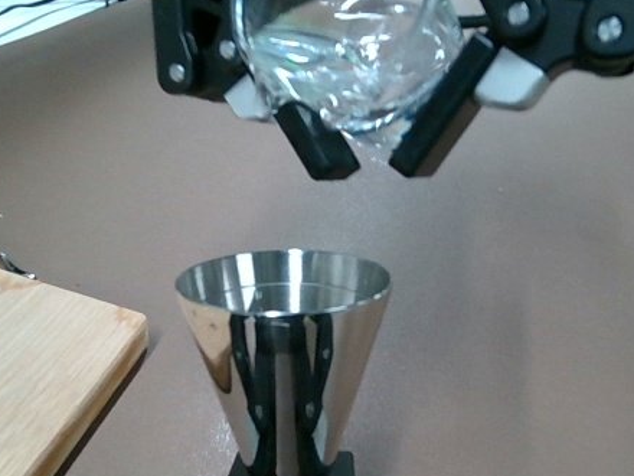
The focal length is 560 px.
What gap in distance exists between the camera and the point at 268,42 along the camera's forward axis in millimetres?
167

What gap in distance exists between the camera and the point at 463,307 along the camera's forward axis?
32.0 centimetres

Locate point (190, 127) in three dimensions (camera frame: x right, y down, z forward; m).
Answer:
(-0.099, -0.086, 0.448)

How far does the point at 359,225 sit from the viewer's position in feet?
1.224

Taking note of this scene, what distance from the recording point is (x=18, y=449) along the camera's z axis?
193mm

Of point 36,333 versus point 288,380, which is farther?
point 36,333

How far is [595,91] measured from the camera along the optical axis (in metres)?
0.688

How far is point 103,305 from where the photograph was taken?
0.255 meters

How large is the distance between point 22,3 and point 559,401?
2.174 ft

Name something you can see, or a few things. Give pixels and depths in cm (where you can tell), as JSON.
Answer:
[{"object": "beaker", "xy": [347, 29]}, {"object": "jigger", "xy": [280, 339], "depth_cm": 10.1}]

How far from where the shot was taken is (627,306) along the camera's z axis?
0.344m

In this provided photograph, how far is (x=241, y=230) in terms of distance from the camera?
1.145ft

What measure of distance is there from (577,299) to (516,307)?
47 millimetres

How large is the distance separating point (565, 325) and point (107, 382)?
250 millimetres

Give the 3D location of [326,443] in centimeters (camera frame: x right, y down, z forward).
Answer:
(0.2, 4.4, 11.8)

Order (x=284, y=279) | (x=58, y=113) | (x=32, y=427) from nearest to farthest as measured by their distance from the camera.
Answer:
1. (x=284, y=279)
2. (x=32, y=427)
3. (x=58, y=113)

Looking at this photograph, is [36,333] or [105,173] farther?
[105,173]

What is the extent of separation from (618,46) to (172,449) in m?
0.205
